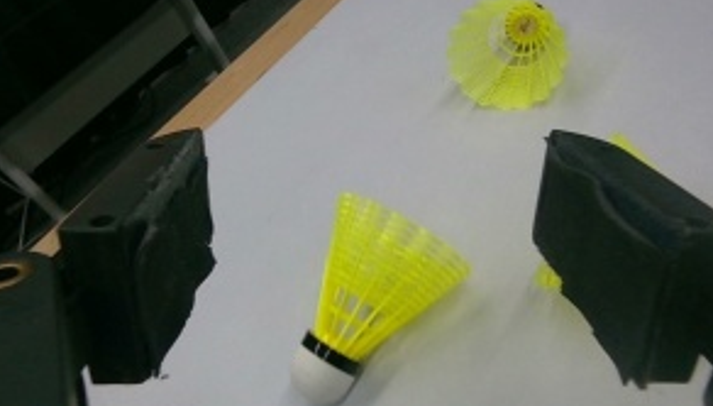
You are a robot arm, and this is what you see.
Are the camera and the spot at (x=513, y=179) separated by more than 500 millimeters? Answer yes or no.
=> no
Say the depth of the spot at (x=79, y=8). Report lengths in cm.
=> roughly 152.6 centimeters
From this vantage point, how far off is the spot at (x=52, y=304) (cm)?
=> roughly 6.3 centimeters
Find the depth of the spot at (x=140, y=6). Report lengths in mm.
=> roughly 1636 millimeters
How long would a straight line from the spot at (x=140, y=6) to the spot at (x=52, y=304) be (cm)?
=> roughly 181.8 centimeters
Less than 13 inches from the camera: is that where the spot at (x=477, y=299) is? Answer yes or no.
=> yes
